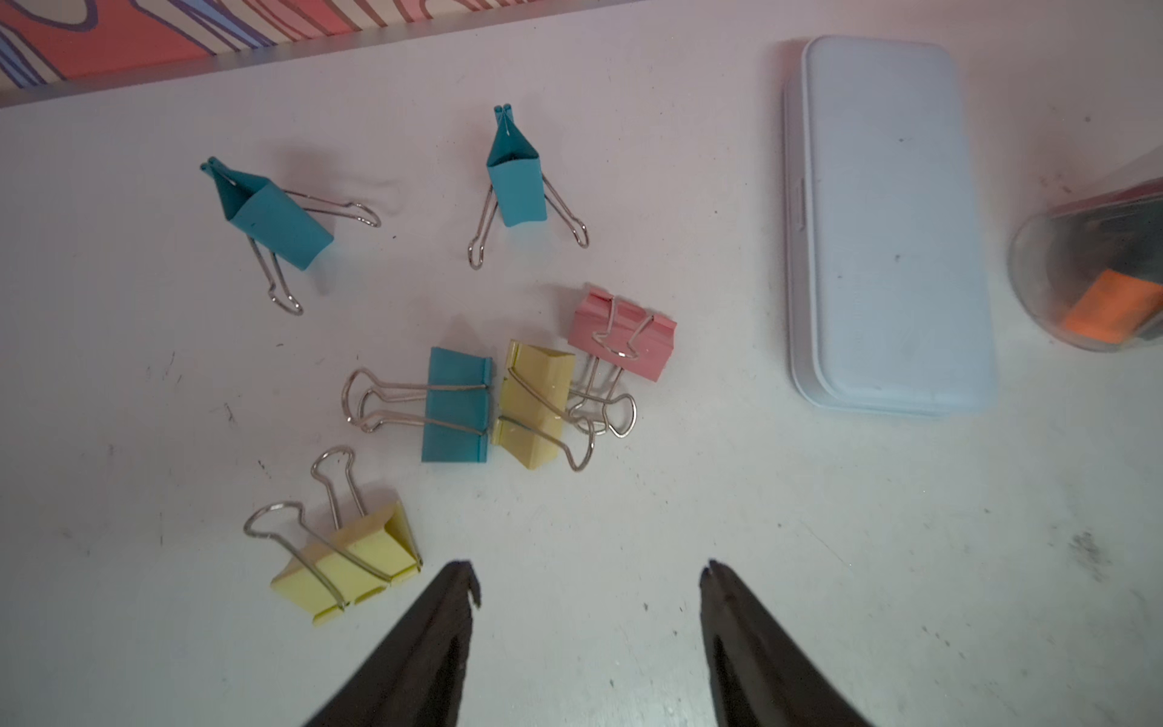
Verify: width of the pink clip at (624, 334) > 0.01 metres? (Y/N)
Y.
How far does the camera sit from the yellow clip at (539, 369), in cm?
18.6 centimetres.
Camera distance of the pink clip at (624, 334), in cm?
19.9 centimetres.
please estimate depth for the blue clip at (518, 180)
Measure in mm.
202 millimetres.
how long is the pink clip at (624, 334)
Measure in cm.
5.1 centimetres.
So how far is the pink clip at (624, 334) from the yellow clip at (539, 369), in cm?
4.5 centimetres.
